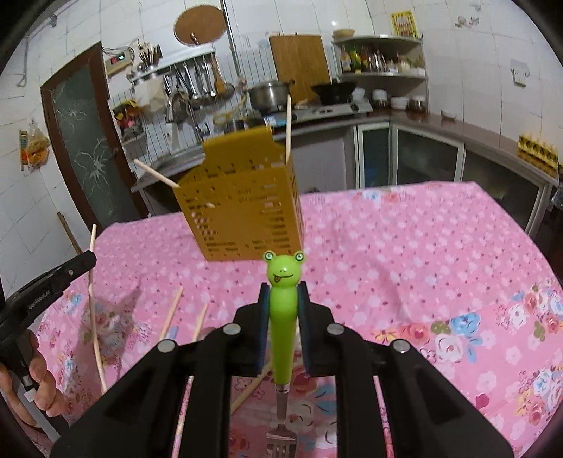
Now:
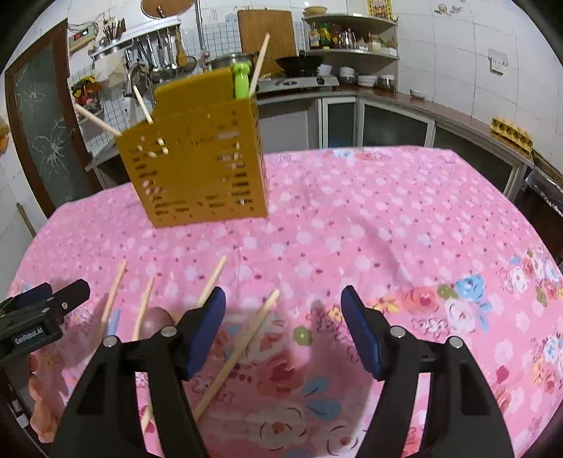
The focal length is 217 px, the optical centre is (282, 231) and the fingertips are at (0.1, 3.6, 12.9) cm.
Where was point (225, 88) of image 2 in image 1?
[265, 146]
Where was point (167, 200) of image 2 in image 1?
[219, 241]
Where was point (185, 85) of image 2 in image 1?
[230, 140]
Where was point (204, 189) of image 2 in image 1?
[251, 235]
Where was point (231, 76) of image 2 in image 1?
[270, 137]
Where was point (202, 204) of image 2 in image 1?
[249, 246]
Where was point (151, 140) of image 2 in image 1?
[205, 193]
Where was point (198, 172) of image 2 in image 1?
[246, 222]
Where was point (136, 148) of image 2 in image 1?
[192, 199]
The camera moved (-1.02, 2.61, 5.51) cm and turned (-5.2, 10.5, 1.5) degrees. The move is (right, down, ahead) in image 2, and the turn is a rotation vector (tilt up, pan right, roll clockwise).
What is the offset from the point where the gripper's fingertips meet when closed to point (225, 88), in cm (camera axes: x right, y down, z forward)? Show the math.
In image 1: (265, 146)
Lens distortion: too large to triangulate
Estimated depth ≈ 21.0 cm
Right of the camera ≈ -6.6 cm
Down from the camera ≈ -16.8 cm
Offset = (right, down, depth) − fingertips = (-6.6, -16.8, 21.0) − (0.1, 3.6, 12.9) = (-6.7, -20.4, 8.1) cm
Between the fingers? no
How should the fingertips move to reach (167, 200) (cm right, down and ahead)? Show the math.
In image 1: (219, 241)
Lens distortion: too large to triangulate
Estimated depth ≈ 22.4 cm
Right of the camera ≈ -13.2 cm
Down from the camera ≈ -3.5 cm
Offset = (right, down, depth) − fingertips = (-13.2, -3.5, 22.4) − (0.1, 3.6, 12.9) = (-13.3, -7.1, 9.5) cm
Between the fingers? no
